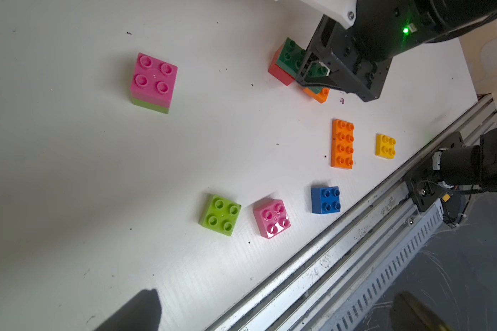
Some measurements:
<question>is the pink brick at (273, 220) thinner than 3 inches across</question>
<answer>yes</answer>
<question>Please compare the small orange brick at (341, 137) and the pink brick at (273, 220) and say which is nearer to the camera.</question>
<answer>the pink brick</answer>
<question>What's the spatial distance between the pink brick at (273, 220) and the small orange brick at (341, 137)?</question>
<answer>150 millimeters</answer>
